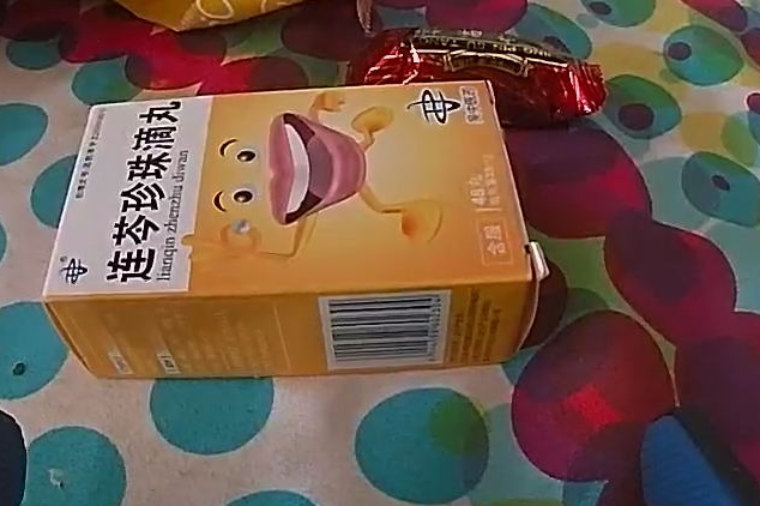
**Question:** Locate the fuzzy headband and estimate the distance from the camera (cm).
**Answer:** I'd need a view that shows the fuzzy headband, and this one doesn't.

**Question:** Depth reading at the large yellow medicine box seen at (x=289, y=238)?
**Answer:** 12 centimetres

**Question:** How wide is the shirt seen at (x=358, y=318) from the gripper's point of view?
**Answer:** I don't see the shirt anywhere in the frame.

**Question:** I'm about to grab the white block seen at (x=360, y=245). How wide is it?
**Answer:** I don't see the white block anywhere in the frame.

